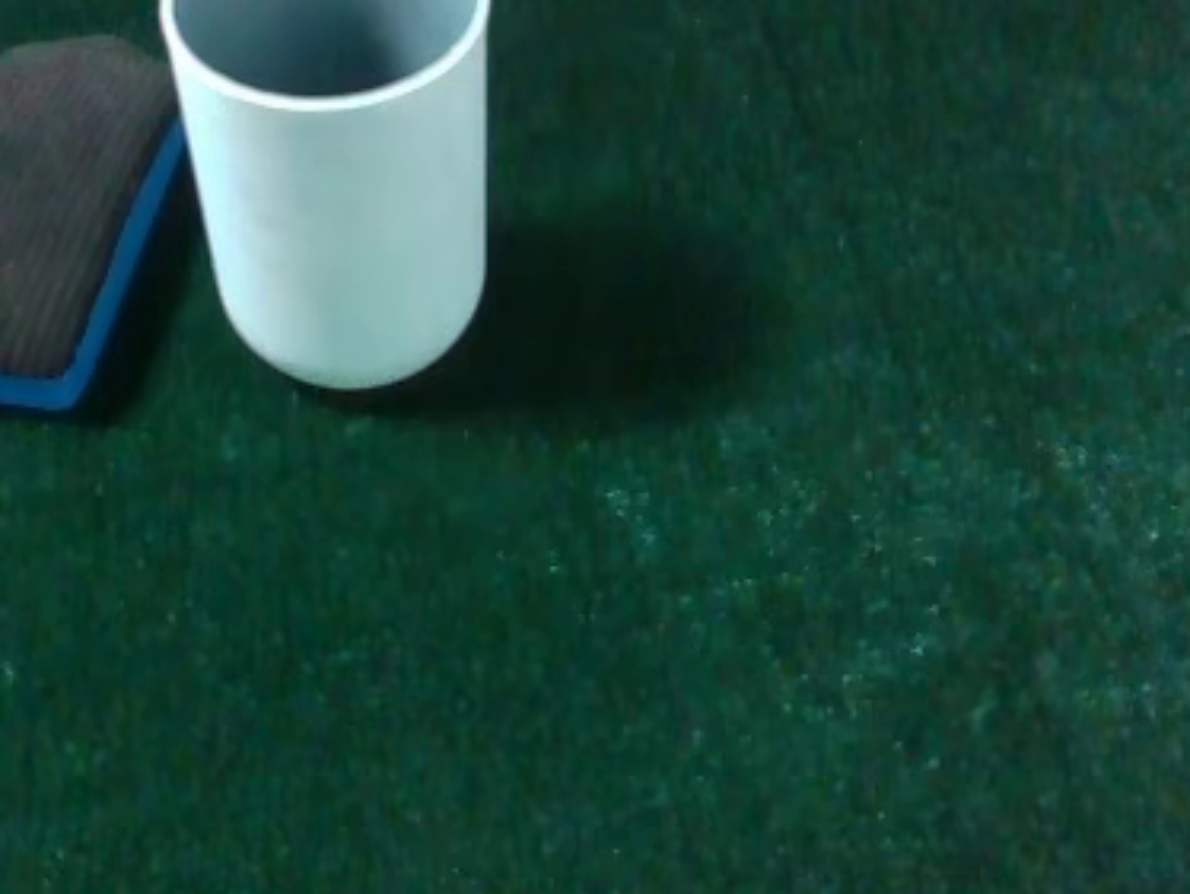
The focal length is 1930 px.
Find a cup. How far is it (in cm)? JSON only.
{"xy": [326, 20], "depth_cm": 46.8}
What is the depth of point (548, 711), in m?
0.426
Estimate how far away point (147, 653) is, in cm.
43.7
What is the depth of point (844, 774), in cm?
41.5
